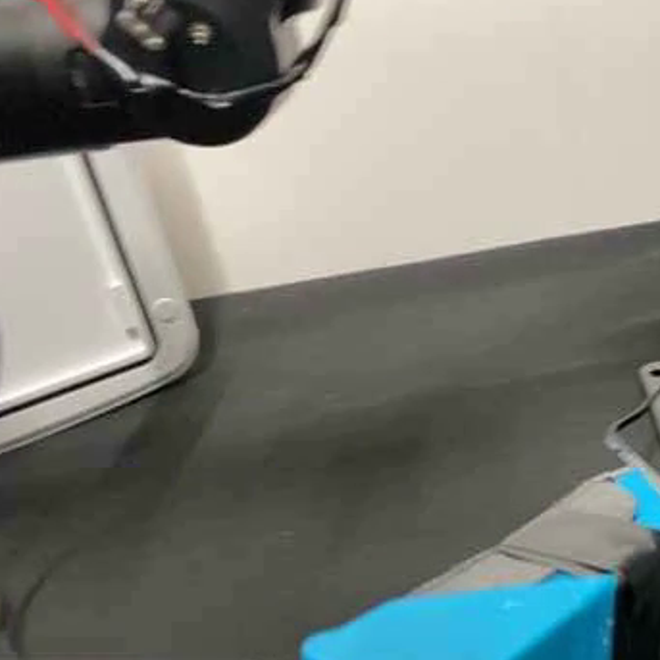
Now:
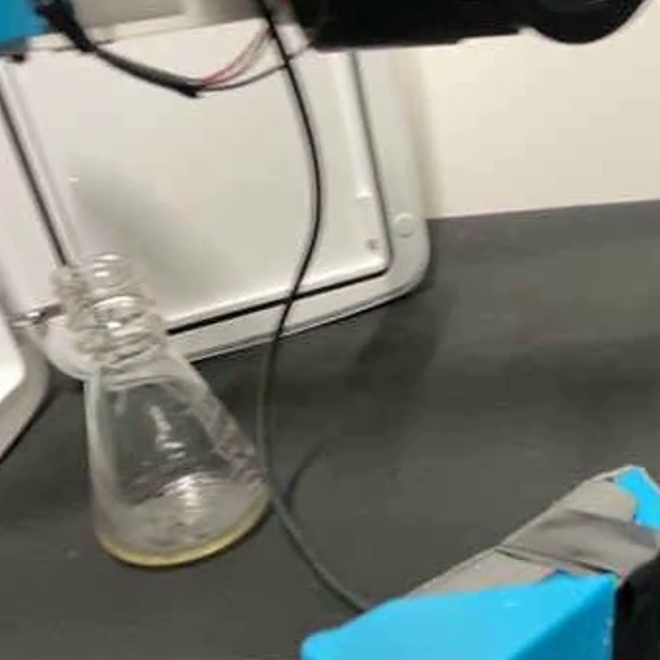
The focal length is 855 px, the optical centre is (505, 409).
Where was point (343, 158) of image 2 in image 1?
[87, 249]
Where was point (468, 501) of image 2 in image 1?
[215, 594]
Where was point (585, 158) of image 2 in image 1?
[362, 224]
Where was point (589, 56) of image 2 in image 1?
[349, 128]
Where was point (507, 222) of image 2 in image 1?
[292, 292]
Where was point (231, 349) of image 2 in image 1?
out of view
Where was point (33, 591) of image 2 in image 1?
out of view
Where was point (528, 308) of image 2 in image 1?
[302, 381]
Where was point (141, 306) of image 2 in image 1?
out of view
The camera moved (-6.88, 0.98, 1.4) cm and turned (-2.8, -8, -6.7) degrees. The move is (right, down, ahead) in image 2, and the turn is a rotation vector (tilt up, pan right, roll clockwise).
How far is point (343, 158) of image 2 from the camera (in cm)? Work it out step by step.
Match in image 1: (87, 249)
Lens distortion: too large to triangulate
Depth ≈ 59.4 cm
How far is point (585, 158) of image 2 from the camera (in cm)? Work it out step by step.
Match in image 1: (362, 224)
Lens distortion: small
With the camera's turn undone = (362, 224) rotated by (2.8, 8, 6.7) degrees = (506, 174)
Shift in x = 506 − 585 = -79 px
Pixels from centre = 506 − 505 = 1 px
Depth = (focal length × move right − pixels from centre × move ahead) / shift = (855 × (-6.88) − 1 × 1.4) / (-79) = (-5882.4 − 1.4) / (-79) = -5883.8 / (-79) = 74.5 cm
